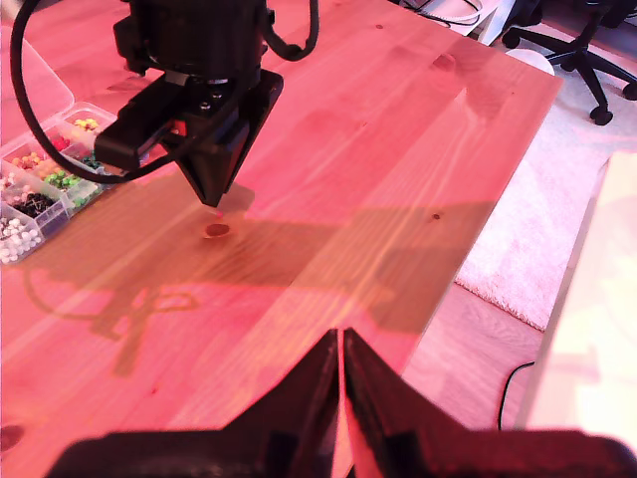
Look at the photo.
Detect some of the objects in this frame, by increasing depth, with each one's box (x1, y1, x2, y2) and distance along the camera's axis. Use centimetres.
- clear plastic compartment box: [0, 26, 116, 265], 32.4 cm
- white fluffy rug: [456, 67, 637, 330], 127.2 cm
- white cable: [400, 0, 484, 26], 143.7 cm
- black office chair: [503, 0, 637, 125], 197.0 cm

